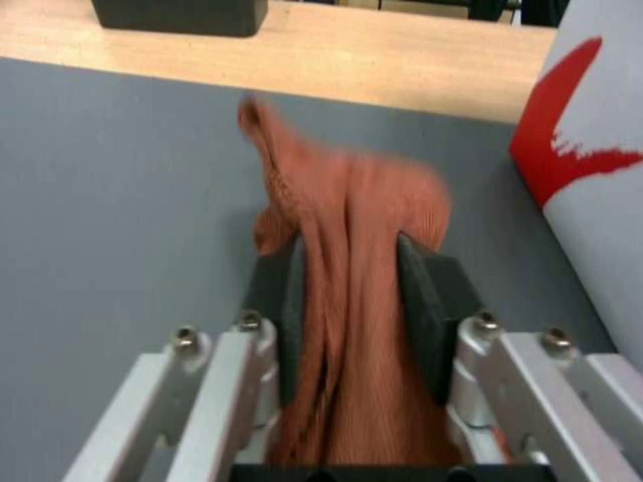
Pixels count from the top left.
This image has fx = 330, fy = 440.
Pixel [213, 194] vs the towel at [348, 233], which is nearer the lens?
[A] pixel [213, 194]
[B] the towel at [348, 233]
-> [B]
Compute the depth of pixel [74, 257] in camera coordinates.
[A] 15.2 cm
[B] 22.0 cm
-> [B]
Seen from the camera, which is farther off, pixel [599, 200] or pixel [195, 69]?
[A] pixel [599, 200]
[B] pixel [195, 69]
-> [B]
What's the as-the-crow-flies distance from pixel [74, 257] to the towel at [348, 233]?
[A] 19.2 cm
[B] 11.4 cm
-> [A]
